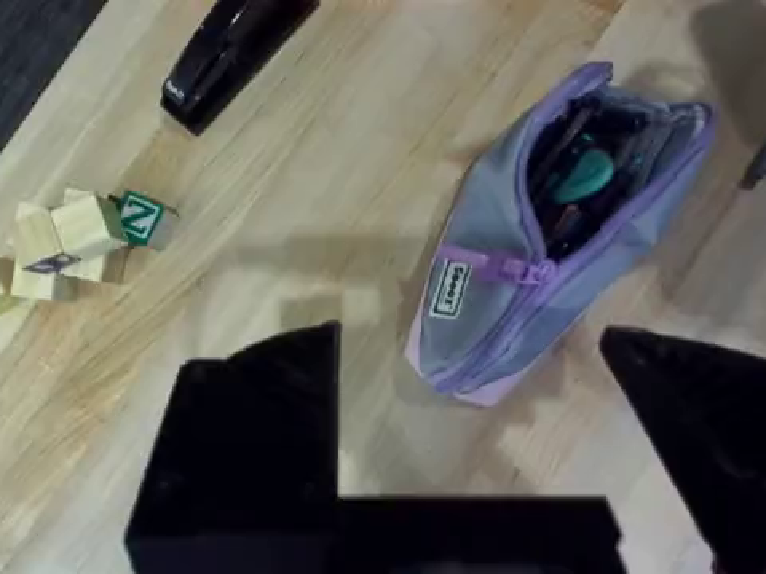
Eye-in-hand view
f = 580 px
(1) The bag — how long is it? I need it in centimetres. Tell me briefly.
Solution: I'd guess 22.3 cm.
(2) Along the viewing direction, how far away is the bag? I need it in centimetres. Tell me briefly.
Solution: 32.5 cm.
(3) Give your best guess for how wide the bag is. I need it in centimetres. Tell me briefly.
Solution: It measures about 10.3 cm.
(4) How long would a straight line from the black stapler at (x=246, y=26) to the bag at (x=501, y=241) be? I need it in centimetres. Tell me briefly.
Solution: Roughly 21.8 cm.
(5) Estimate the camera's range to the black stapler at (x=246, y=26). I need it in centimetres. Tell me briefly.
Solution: 38.1 cm, roughly.
